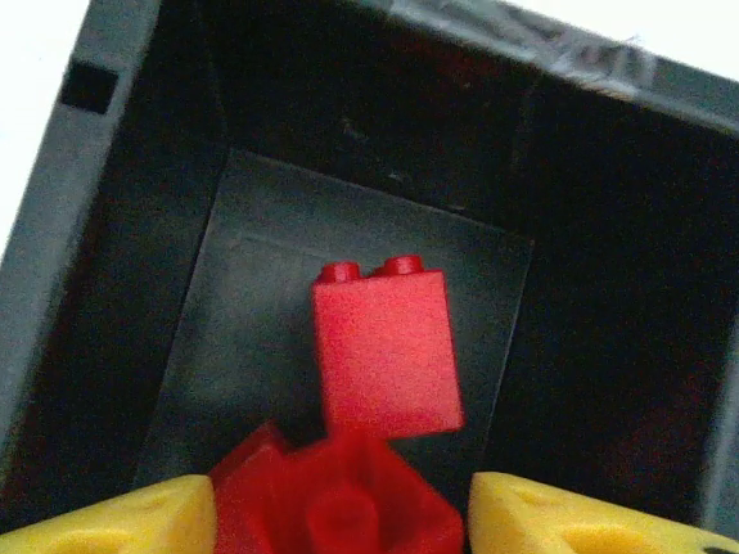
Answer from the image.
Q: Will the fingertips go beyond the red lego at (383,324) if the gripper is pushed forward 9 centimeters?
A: Yes.
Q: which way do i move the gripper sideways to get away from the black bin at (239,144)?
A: Right.
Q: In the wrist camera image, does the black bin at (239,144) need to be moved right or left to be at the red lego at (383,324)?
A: Right.
